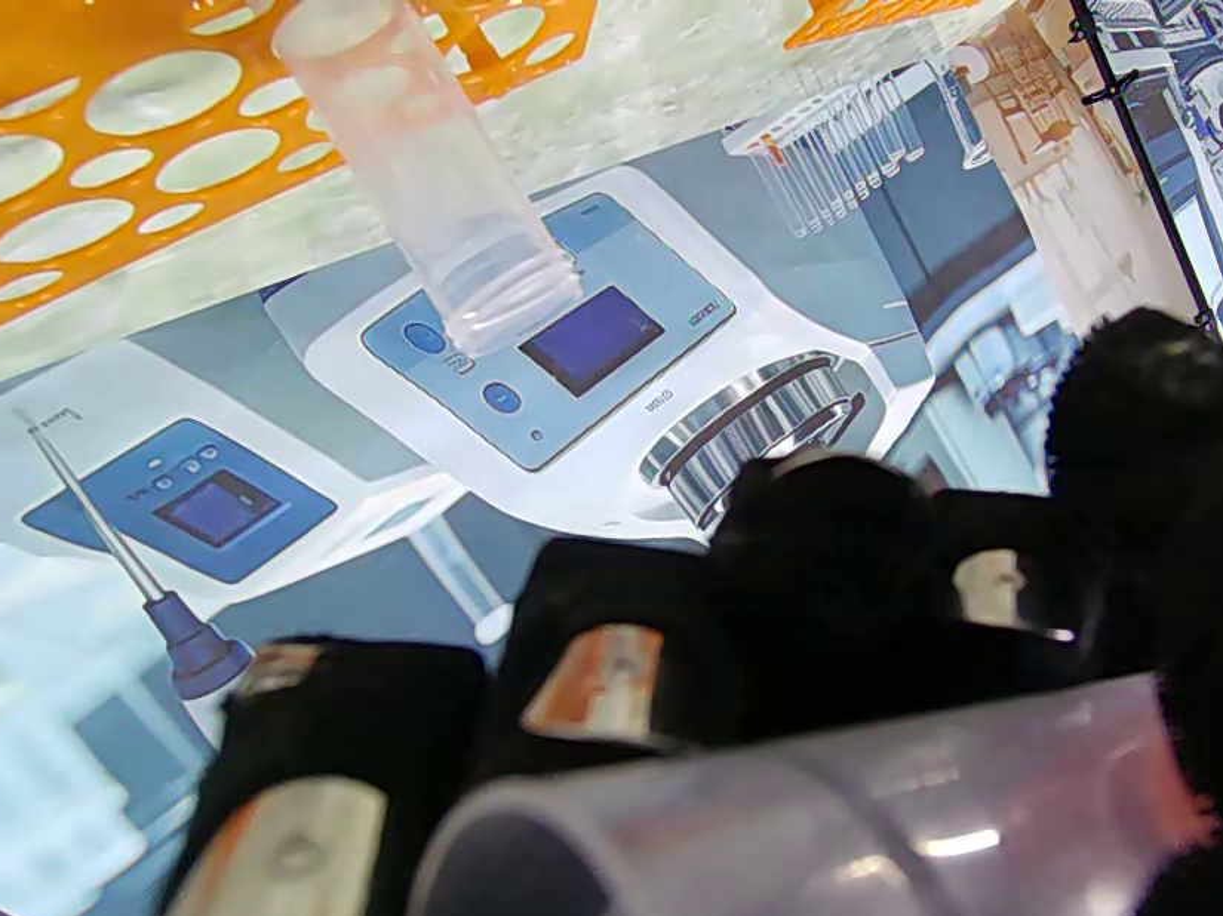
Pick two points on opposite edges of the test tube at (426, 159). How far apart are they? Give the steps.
Actual size ≈ 2.8 cm
Edges: (367, 196), (480, 126)
Size in pixels = √((480 - 367)² + (196 - 126)²) = 133 px
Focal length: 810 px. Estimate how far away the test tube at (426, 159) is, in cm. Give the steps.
Distance = focal length · actual size / size in pixels = 810 · 2.8 / 133 = 17.1 cm
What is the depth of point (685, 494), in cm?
76.6
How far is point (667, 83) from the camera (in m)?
0.495
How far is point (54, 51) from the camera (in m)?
0.129
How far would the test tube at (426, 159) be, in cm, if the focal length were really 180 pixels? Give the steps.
Distance = focal length · actual size / size in pixels = 180 · 2.8 / 133 = 3.8 cm
